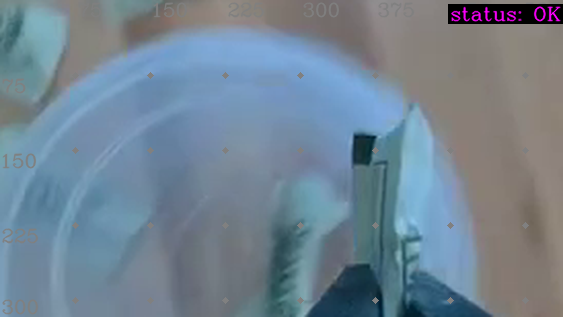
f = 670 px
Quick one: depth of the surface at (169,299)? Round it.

Approx. 9 inches.

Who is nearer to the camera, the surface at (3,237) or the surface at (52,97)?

The surface at (3,237).

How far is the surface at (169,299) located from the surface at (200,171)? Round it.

Approx. 2 inches.

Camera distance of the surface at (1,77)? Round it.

Approx. 10 inches.

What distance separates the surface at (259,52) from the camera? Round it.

Approx. 6 inches.

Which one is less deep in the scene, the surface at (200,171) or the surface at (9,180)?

The surface at (9,180).

